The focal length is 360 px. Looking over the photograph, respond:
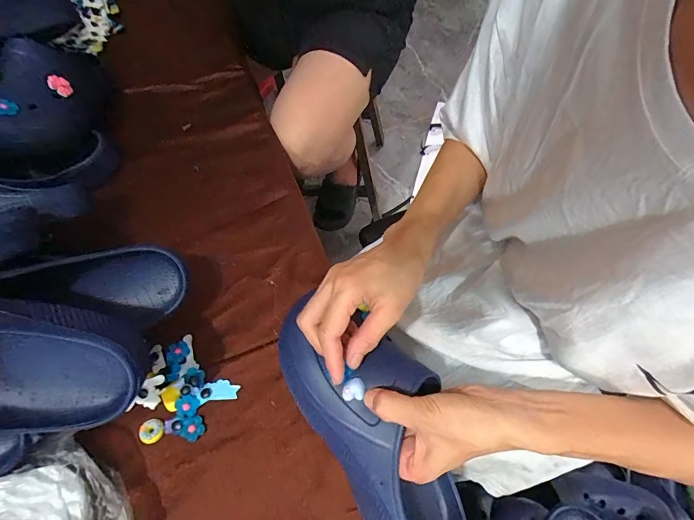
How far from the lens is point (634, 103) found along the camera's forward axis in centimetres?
18.6

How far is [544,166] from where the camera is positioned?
0.27 metres

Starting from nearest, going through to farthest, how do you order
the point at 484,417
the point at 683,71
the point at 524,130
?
1. the point at 683,71
2. the point at 484,417
3. the point at 524,130

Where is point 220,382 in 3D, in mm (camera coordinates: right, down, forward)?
(-143, 139, 402)

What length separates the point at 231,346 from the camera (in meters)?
0.43

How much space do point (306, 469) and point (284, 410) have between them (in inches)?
2.44

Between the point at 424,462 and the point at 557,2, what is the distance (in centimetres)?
33.6

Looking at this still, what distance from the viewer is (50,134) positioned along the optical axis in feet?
1.57

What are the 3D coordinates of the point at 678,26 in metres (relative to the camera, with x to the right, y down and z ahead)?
(0.153, -0.108, 0.164)

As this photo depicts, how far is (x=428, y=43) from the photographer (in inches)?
64.61

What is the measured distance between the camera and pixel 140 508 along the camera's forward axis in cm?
36.4

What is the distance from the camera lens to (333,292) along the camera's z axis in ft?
0.92

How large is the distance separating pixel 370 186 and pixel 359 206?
5.07 inches

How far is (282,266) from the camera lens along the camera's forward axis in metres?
0.46

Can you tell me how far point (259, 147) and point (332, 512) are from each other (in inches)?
19.41

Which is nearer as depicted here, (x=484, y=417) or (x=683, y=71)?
(x=683, y=71)

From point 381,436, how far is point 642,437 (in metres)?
0.19

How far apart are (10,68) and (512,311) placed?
70.2 cm

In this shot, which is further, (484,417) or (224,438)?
(224,438)

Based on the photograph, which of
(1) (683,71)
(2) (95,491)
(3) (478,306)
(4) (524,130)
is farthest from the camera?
(3) (478,306)

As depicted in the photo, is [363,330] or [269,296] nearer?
[363,330]

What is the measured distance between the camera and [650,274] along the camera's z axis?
204mm

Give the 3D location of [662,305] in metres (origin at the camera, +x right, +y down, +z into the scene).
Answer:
(0.187, 0.027, 0.211)
